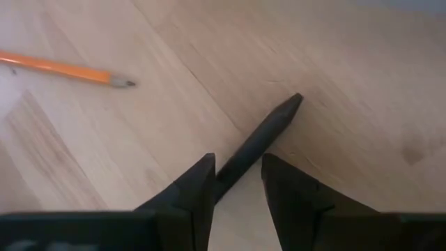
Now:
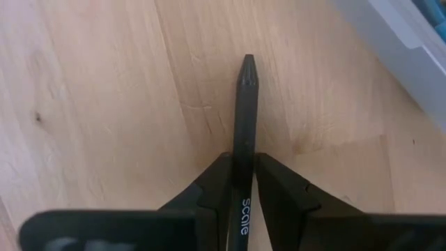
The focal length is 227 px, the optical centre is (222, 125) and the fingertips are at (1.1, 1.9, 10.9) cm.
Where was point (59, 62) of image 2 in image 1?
[166, 174]
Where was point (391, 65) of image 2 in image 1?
out of view
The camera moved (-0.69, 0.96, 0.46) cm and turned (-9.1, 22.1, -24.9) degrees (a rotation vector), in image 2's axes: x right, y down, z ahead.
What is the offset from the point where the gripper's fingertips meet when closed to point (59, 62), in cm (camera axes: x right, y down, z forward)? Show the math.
Same point in image 1: (166, 174)
Lens distortion: small
Without the rotation = (166, 174) rotated by (9.1, -22.1, 24.9) degrees = (50, 89)
Shift in y = 89 - 62 = 27 px
Pixels from centre = 89 - 125 = -36 px
Depth = (focal length * move down - pixels from centre * move ahead) / shift = (227 * 0.96 - (-36) * 0.46) / 27 = (217.92 - (-16.56)) / 27 = 234.48 / 27 = 8.7 cm
Right of the camera = (x - centre x) * depth / focal length = (59 - 222) * 8.7 / 227 = -6.2 cm
Down from the camera = (y - centre y) * depth / focal length = (62 - 125) * 8.7 / 227 = -2.4 cm
Offset = (right, down, depth) - fingertips = (-6.2, -2.4, 8.7) - (1.1, 1.9, 10.9) = (-7.3, -4.3, -2.2) cm
Between the fingers? no
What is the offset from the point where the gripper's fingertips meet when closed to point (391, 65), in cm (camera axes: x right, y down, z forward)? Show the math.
Same point in image 1: out of view, so can't triangulate
Depth by eye ~ 9.3 cm
Right of the camera = (x - centre x) * depth / focal length = (391 - 222) * 9.3 / 227 = 6.9 cm
Down from the camera = (y - centre y) * depth / focal length = (65 - 125) * 9.3 / 227 = -2.5 cm
Offset = (right, down, depth) - fingertips = (6.9, -2.5, 9.3) - (1.1, 1.9, 10.9) = (5.8, -4.4, -1.6) cm
Between the fingers? no
